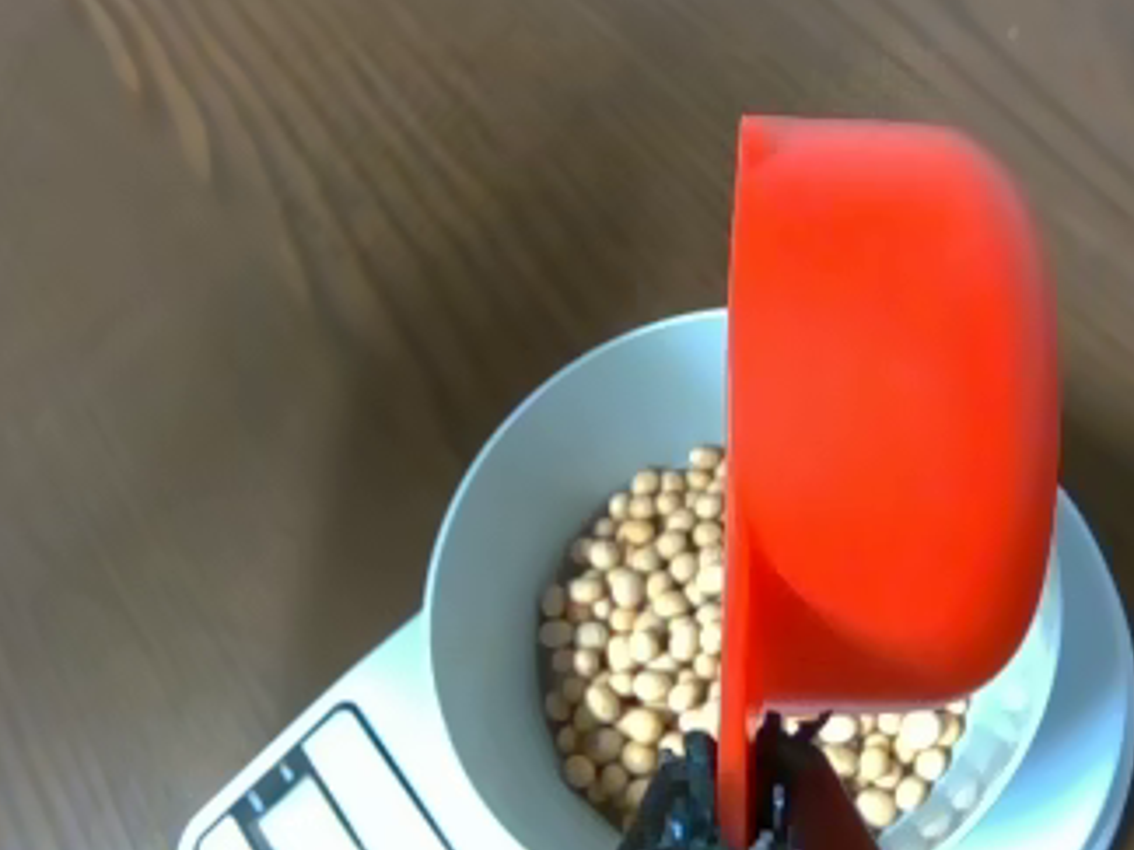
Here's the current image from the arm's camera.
Query: Check whether the scoop at (x=897, y=435) measures more than 0.6 inches from side to side. (Y/N)
Result: Y.
Query: Sanity check: how long is the scoop at (x=897, y=435) really? Give it in inches. Digits only.
Result: 2.1
Query: What depth does the camera see the scoop at (x=897, y=435) at? Give it in inches. Digits only.
Result: 3.5
